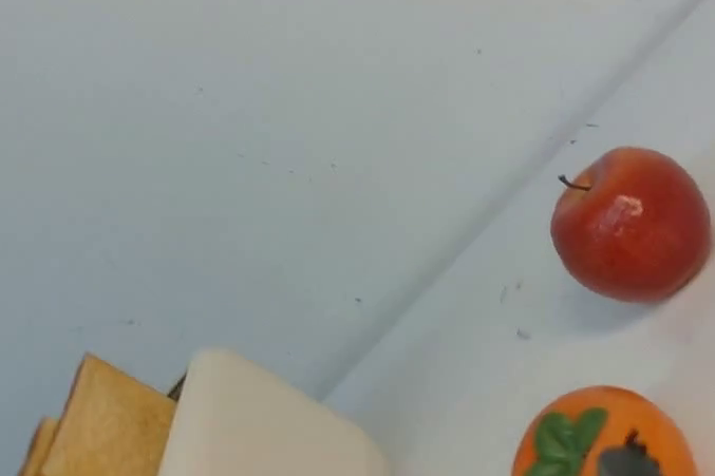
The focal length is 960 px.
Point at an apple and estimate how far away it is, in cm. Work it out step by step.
Pixel: (631, 228)
Edge pixels: (595, 160), (669, 297)
Span in pixels = √((669 − 595)² + (297 − 160)²) = 156 px
Real span ≈ 8.2 cm
Distance from the camera = focal length × real span / span in pixels = 960 × 8.2 / 156 = 50.5 cm
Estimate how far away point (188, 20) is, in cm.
75.8
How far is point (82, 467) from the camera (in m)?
0.496
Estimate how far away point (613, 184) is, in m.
0.491
